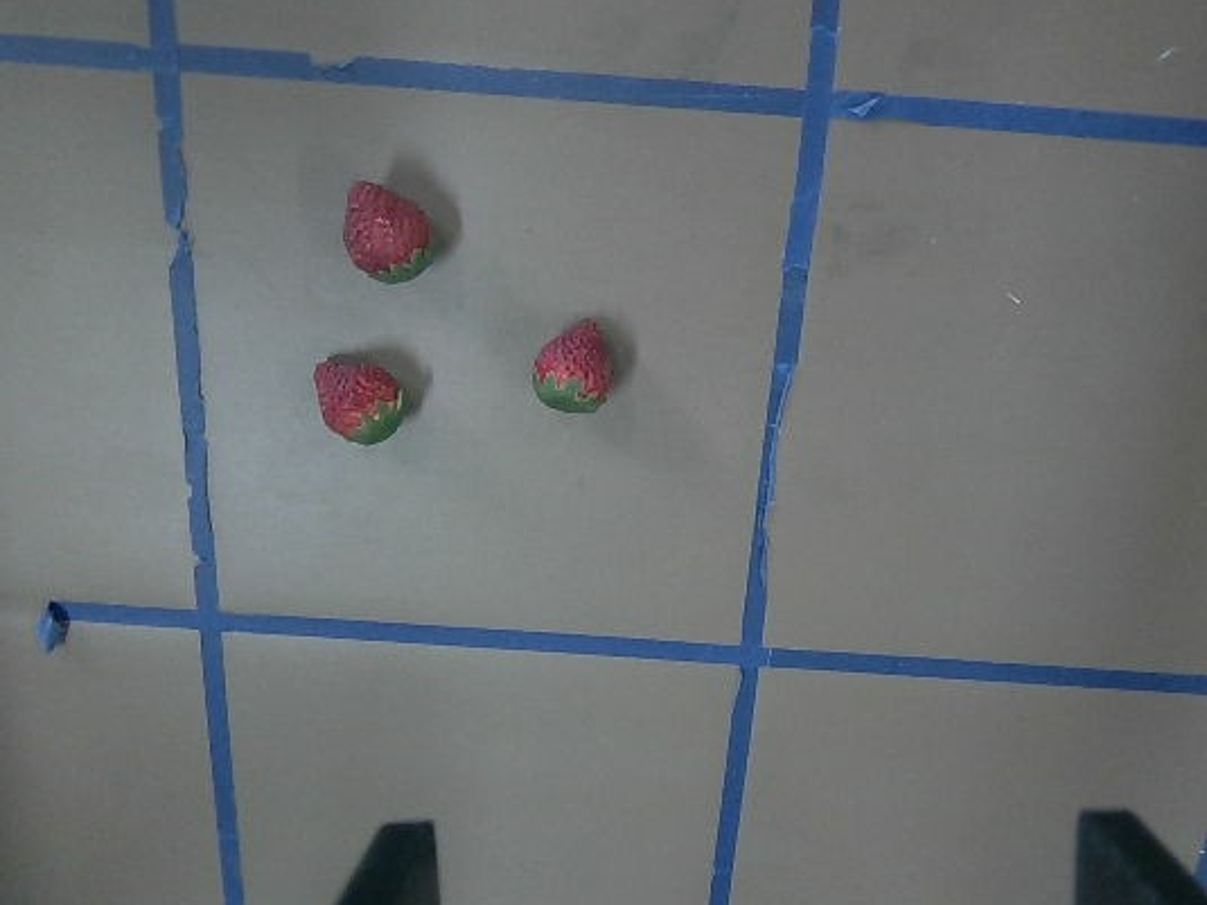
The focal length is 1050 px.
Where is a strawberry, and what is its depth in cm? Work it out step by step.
Location: (384, 229)
Endpoints: (347, 215), (431, 258)
Apparent span = sqrt((431 - 347)^2 + (258 - 215)^2) = 94 px
Real span ≈ 3.3 cm
Distance from the camera = focal length * real span / apparent span = 1050 * 3.3 / 94 = 36.9 cm
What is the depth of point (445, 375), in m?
0.428
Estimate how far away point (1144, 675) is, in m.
0.472
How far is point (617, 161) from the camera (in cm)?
39.8
